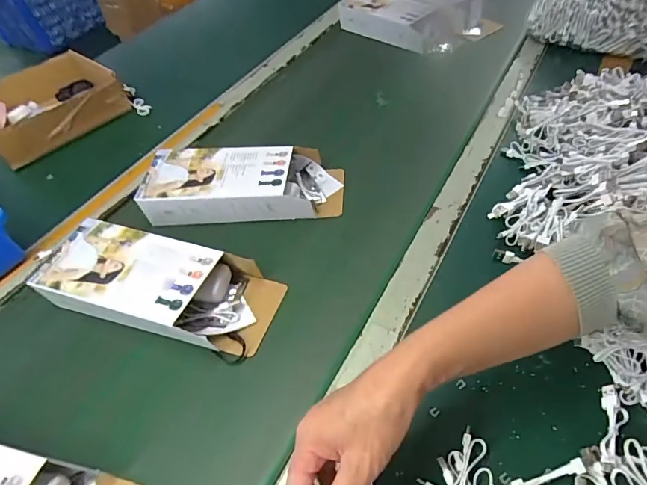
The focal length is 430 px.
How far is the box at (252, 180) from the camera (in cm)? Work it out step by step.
Edges: (137, 190), (343, 183)
True span ≈ 27.9 cm
Span in pixels = sqrt((343 - 137)^2 + (190 - 183)^2) = 206 px
Distance from the camera = focal length * true span / span in pixels = 430 * 27.9 / 206 = 58.2 cm
